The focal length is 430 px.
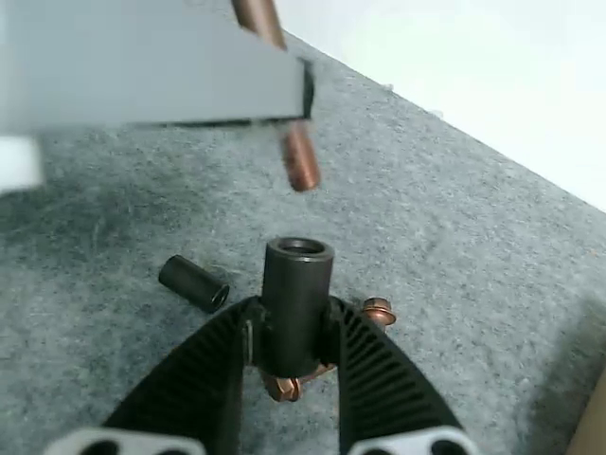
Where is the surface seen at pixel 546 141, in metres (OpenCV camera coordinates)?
(0.222, -0.082, 0.409)

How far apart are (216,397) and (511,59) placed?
1.367 feet

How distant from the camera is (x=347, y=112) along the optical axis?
0.418m

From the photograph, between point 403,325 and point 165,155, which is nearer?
point 403,325

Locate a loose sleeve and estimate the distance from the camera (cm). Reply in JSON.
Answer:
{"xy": [191, 282], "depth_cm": 22.0}

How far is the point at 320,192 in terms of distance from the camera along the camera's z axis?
1.045 ft

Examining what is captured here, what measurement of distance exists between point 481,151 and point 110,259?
13.91 inches

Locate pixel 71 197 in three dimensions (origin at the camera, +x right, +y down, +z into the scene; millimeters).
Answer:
(-145, -18, 256)

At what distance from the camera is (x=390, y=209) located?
326 mm

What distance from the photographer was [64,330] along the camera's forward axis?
7.86 inches

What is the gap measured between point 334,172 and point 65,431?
24.2 cm

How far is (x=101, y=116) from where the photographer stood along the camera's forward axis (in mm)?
62

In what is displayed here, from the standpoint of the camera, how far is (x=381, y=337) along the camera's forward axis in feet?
0.347

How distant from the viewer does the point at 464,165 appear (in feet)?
1.314

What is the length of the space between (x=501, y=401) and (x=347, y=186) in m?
0.178

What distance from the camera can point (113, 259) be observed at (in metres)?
0.233

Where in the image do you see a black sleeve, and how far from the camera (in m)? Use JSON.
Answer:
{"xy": [298, 285], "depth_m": 0.115}

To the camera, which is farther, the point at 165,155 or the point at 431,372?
the point at 165,155

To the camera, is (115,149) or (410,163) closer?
(115,149)
